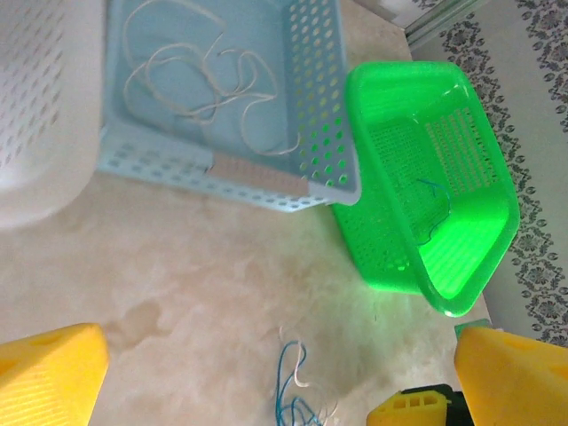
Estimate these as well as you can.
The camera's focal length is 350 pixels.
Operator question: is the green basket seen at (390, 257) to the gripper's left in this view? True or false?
false
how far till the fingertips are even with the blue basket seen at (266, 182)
approx. 15.3cm
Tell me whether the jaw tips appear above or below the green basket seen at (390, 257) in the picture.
below
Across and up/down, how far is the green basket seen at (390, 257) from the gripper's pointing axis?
10.8cm right, 11.5cm down
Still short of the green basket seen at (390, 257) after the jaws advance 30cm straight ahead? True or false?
false
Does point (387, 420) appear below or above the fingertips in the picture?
below
